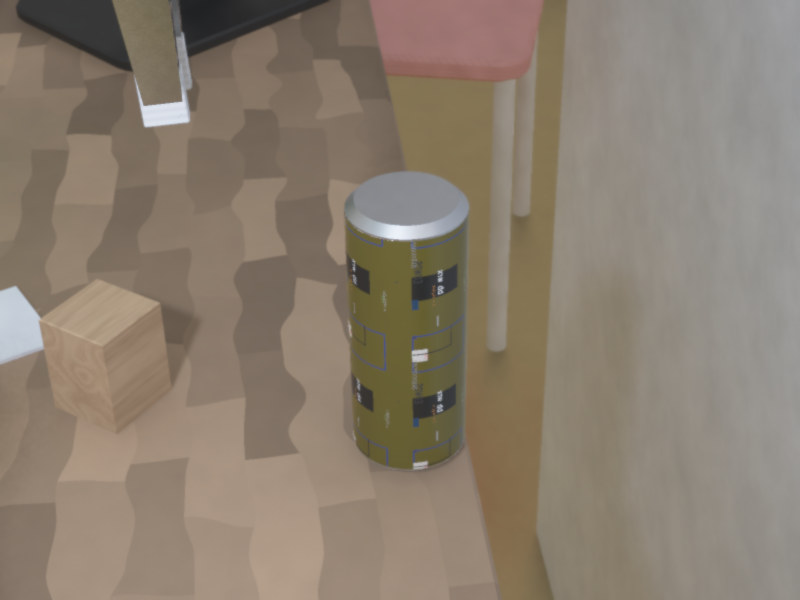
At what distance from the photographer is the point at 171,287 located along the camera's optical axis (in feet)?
2.556

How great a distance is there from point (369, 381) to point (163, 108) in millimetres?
205

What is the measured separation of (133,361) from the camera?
66.9 centimetres

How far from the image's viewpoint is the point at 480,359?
2.027 meters

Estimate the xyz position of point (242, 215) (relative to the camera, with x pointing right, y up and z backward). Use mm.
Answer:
(-94, 51, -841)

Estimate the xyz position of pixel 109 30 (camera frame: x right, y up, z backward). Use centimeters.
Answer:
(-21.5, 20.0, -104.0)

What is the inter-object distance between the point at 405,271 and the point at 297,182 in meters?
0.303

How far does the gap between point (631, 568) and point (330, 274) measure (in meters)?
0.573

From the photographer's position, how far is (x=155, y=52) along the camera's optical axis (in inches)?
17.38

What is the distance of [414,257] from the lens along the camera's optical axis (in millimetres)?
580

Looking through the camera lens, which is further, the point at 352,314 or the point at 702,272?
the point at 702,272

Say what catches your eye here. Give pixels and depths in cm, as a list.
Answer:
- can (407,318): 59.7 cm

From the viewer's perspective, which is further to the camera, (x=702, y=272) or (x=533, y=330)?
(x=533, y=330)

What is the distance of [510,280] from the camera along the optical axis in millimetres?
2193

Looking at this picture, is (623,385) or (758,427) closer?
(758,427)

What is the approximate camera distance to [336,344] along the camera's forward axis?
2.407 feet

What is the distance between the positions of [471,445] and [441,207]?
130.9 centimetres

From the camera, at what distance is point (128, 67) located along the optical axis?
100.2 centimetres
